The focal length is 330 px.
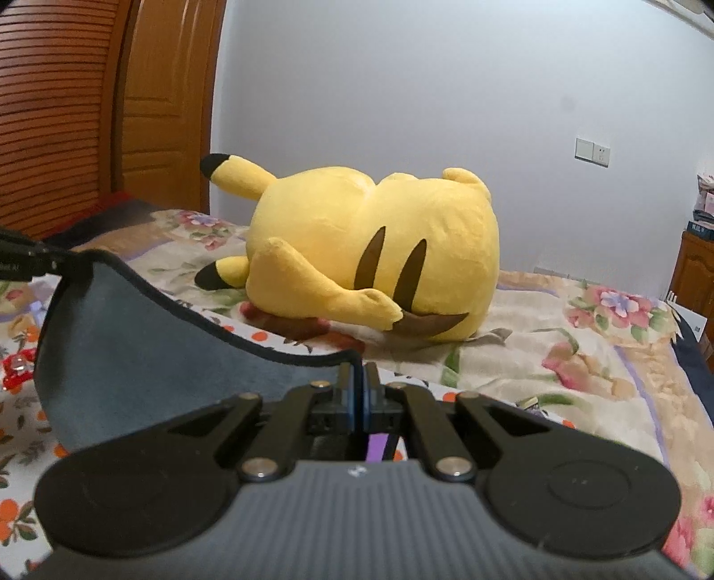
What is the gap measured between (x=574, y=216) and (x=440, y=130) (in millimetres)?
690

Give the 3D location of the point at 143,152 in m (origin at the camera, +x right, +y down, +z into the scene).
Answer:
(-1.032, -0.668, 1.234)

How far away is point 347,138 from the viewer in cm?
141.8

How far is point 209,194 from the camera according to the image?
1.760m

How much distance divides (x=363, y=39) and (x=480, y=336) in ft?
4.811

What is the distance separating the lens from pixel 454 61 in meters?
1.131

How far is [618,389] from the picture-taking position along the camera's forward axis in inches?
13.65

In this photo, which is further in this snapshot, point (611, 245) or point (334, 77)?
point (334, 77)

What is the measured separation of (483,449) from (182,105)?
6.223 ft

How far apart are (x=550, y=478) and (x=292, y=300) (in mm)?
368

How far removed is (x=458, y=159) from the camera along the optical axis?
4.225 feet

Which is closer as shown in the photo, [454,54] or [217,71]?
[454,54]

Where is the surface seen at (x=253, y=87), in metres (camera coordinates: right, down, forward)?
(-0.565, -1.103, 1.472)

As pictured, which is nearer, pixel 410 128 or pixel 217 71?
pixel 410 128

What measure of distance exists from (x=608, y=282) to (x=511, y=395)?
129.5cm

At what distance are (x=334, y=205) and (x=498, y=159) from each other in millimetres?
1098

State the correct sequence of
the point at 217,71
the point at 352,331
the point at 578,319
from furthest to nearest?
the point at 217,71 → the point at 578,319 → the point at 352,331

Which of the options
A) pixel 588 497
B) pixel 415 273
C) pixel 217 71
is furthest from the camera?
pixel 217 71

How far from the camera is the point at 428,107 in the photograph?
1.250 meters

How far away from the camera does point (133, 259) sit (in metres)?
0.581

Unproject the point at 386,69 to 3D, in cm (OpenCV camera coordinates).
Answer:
(12.5, -100.0, 124.2)

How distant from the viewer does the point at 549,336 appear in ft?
1.556

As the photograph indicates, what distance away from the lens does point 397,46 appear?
1.181 meters
